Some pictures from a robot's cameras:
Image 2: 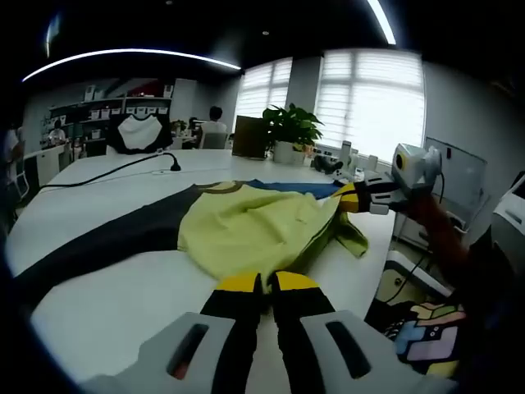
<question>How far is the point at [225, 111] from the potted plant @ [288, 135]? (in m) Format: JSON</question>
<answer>{"result_m": 4.14}</answer>
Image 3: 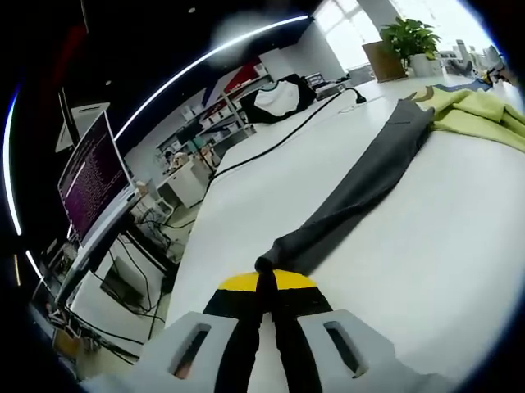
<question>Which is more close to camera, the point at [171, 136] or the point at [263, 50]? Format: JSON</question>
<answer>{"result": "point at [263, 50]"}</answer>
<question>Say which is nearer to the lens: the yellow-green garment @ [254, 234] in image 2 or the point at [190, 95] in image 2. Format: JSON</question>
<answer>{"result": "yellow-green garment @ [254, 234] in image 2"}</answer>
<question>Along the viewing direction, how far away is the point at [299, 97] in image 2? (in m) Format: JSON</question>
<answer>{"result_m": 2.64}</answer>
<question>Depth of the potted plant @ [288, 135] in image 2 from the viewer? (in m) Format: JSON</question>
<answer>{"result_m": 0.94}</answer>
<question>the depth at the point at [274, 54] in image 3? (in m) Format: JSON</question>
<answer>{"result_m": 3.87}</answer>
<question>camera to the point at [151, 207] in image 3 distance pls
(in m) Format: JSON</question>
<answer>{"result_m": 1.71}</answer>
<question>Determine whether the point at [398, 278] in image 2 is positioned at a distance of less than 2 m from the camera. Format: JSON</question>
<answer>{"result": true}</answer>
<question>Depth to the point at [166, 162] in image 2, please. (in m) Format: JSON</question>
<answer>{"result_m": 0.60}</answer>
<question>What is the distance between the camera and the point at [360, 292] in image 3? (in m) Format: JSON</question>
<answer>{"result_m": 0.08}</answer>
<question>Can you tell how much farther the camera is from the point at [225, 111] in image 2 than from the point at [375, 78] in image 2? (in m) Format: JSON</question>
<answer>{"result_m": 2.66}</answer>
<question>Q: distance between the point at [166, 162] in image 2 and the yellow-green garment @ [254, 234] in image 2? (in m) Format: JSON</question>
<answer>{"result_m": 0.56}</answer>
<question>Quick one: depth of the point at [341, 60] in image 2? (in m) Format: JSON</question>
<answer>{"result_m": 1.97}</answer>
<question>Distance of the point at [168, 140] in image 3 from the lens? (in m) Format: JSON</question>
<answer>{"result_m": 4.65}</answer>
